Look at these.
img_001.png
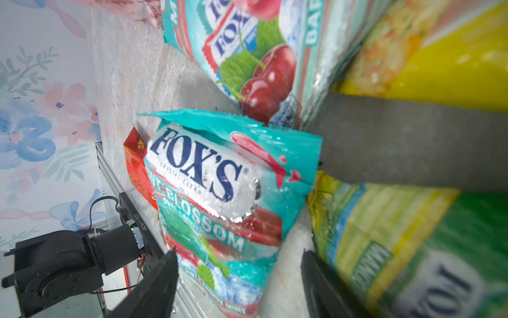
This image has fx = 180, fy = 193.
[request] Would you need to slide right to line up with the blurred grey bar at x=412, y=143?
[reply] Yes
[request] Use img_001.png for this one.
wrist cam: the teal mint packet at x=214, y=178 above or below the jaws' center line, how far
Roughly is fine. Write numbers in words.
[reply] Four centimetres up
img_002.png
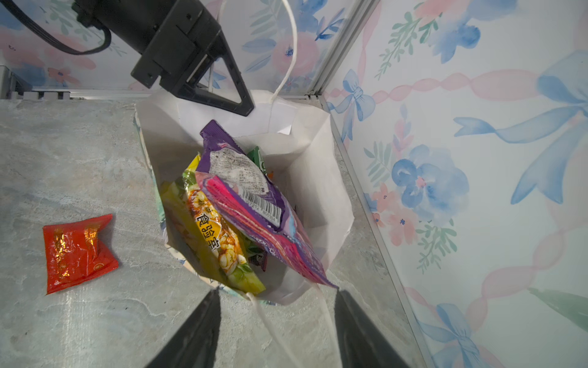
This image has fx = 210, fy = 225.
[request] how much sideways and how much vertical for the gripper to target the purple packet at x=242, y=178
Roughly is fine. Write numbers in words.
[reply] Three centimetres left and one centimetre up
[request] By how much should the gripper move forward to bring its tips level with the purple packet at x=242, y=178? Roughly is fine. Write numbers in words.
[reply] Ten centimetres
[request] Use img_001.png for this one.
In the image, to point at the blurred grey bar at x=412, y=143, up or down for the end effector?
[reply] Up
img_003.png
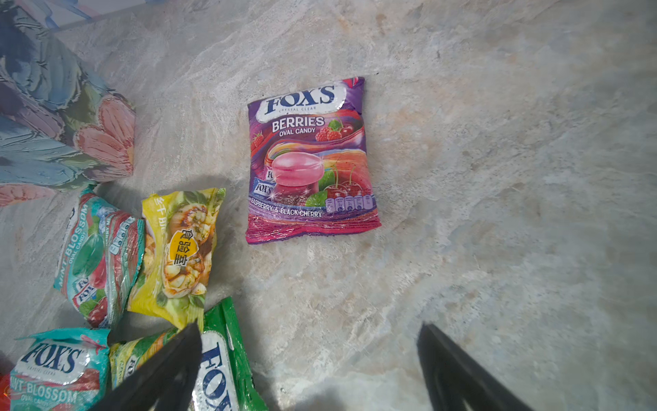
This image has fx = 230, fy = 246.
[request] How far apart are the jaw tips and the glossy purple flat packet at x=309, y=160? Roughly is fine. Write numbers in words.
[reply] Fifteen centimetres
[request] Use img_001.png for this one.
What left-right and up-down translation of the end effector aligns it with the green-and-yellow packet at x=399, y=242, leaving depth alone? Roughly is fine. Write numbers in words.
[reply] Five centimetres right and four centimetres up
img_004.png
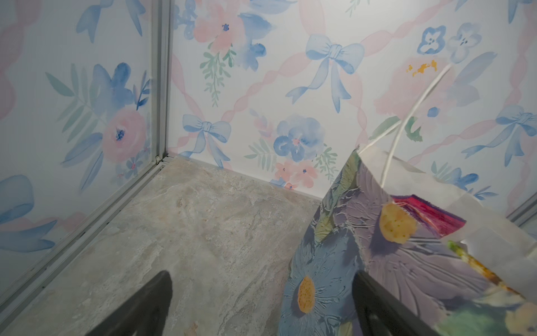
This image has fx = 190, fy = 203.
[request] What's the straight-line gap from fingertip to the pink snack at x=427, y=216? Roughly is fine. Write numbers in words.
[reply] Twenty-three centimetres
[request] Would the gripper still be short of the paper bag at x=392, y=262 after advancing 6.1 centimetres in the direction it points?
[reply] No
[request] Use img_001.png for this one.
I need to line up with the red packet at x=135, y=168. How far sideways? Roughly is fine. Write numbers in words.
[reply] Thirteen centimetres left
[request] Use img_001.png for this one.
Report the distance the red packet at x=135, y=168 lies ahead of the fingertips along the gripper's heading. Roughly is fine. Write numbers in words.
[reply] Fourteen centimetres
